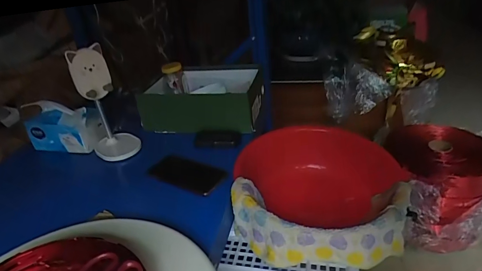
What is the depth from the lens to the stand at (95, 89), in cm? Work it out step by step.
Edges: (76, 50), (123, 160)
Real size across the view: about 27.9 cm
Apparent size = sqrt((123 - 76)^2 + (160 - 50)^2) = 120 px
Focal length: about 330 px
Distance = focal length * real size / apparent size = 330 * 27.9 / 120 = 76.7 cm
